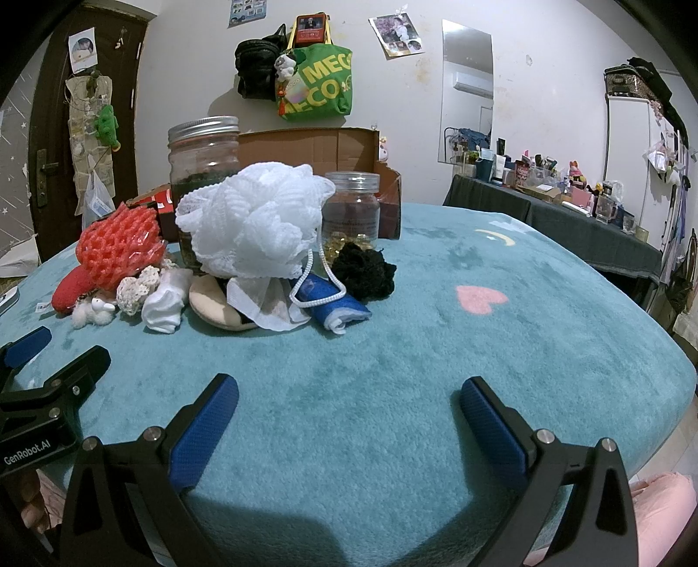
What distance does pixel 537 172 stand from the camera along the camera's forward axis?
0.912m

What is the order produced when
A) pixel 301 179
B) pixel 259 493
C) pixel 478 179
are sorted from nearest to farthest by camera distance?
pixel 259 493
pixel 301 179
pixel 478 179

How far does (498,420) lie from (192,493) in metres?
0.108

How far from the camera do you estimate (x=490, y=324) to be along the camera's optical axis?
15.6 cm

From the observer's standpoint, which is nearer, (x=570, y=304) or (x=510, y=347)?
(x=510, y=347)

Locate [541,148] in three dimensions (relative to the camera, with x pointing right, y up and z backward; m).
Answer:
(1.102, 0.889, -1.052)

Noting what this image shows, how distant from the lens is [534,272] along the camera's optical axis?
0.234m

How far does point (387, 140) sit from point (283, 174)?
123.4cm

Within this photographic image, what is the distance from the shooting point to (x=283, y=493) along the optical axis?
70 mm

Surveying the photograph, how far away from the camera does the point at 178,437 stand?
61 millimetres

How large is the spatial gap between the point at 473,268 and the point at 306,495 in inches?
8.95

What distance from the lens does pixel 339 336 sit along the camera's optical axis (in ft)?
0.469

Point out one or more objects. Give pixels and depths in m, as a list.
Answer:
- white bath pouf (258,227): 0.115 m
- smaller jar (351,209): 0.176 m
- black scrunchie (364,271): 0.161 m
- blue cloth (331,305): 0.143 m
- beige puff (211,300): 0.138 m

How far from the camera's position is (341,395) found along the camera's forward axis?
0.109 meters

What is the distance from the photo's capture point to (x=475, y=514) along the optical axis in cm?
6.1

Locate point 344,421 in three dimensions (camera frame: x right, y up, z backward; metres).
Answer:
(-0.002, -0.047, -0.098)

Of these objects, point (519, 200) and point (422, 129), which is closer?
point (519, 200)

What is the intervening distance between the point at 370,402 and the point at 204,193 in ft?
0.468
